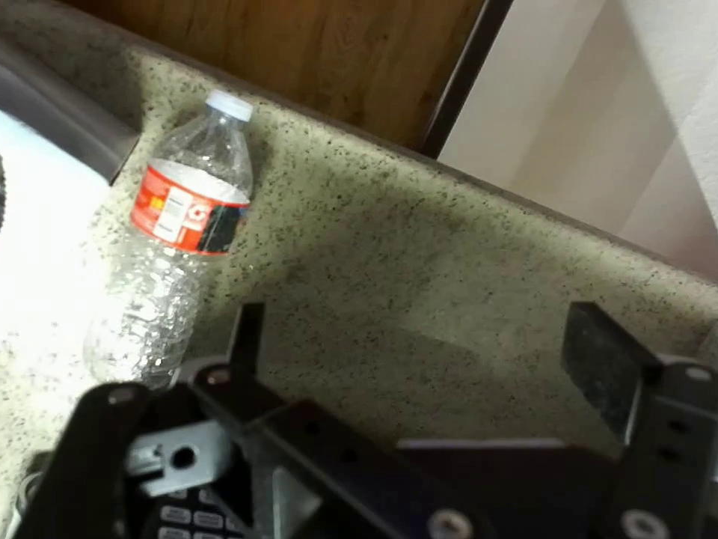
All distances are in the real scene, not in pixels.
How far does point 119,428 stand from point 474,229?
0.39 m

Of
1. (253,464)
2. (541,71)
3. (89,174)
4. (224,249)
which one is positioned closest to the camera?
(253,464)

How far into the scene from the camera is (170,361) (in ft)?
1.20

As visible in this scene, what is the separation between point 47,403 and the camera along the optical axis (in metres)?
0.40

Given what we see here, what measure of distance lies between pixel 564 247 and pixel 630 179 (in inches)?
12.32

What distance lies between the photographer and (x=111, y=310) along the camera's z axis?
35.0 centimetres

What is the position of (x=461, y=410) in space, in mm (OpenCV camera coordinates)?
(94, 131, 516)

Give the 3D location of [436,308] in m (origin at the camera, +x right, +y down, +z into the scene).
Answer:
(0.065, 0.033, 0.469)

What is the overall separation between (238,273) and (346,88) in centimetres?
90.5

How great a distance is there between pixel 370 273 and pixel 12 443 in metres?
0.31

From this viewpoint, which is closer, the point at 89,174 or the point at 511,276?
the point at 89,174

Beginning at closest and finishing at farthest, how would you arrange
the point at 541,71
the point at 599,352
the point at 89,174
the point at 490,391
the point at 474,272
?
the point at 599,352
the point at 89,174
the point at 474,272
the point at 490,391
the point at 541,71

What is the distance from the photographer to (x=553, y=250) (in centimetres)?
47.8

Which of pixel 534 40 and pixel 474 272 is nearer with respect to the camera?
pixel 474 272

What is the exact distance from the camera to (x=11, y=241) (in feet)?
0.76

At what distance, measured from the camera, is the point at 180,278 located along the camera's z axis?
1.109 feet

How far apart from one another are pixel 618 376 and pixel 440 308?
1.089 feet

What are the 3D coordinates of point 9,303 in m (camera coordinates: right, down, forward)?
(-0.162, 0.016, 0.244)

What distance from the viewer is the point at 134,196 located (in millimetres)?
366

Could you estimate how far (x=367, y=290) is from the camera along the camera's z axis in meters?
0.44

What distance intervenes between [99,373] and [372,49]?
3.365 feet

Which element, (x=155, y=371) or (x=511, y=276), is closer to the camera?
(x=155, y=371)

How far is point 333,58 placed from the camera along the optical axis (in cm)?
118.7
